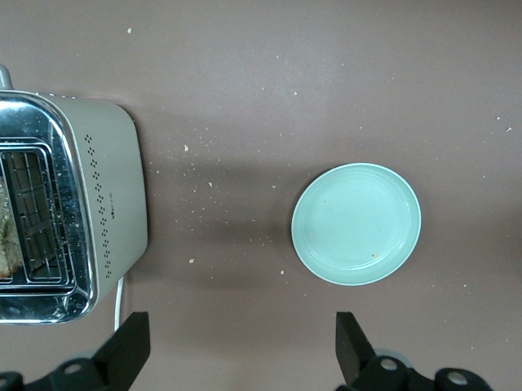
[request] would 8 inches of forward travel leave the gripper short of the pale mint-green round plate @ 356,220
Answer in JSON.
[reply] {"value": true}
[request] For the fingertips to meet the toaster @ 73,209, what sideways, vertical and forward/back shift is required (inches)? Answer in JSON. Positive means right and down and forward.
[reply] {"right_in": -7.1, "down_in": -1.5, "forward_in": 6.0}
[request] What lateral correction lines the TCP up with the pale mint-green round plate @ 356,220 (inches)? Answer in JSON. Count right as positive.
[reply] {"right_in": 6.2}
